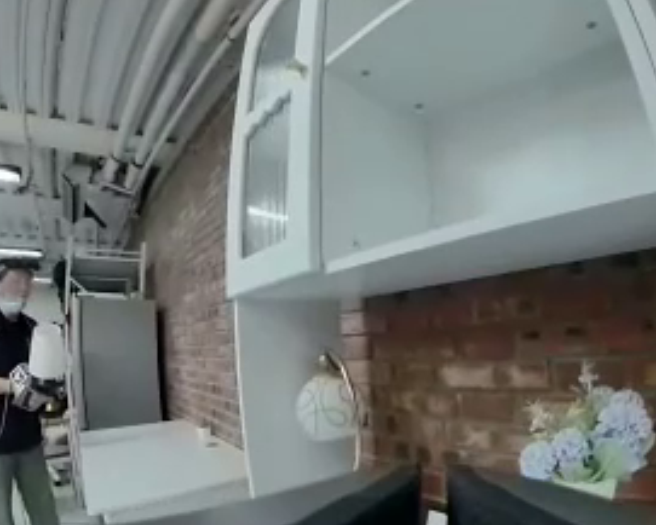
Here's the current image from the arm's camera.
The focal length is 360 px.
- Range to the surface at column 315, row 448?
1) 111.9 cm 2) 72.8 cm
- 2)
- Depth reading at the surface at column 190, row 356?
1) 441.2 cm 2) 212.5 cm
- 2)
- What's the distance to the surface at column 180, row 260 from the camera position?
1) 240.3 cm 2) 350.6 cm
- 1)
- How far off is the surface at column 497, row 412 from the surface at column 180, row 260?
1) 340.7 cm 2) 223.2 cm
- 2)
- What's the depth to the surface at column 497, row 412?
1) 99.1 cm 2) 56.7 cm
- 2)
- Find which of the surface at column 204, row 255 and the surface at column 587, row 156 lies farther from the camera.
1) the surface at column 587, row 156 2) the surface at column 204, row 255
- 2)
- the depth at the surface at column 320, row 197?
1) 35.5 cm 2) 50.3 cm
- 2)
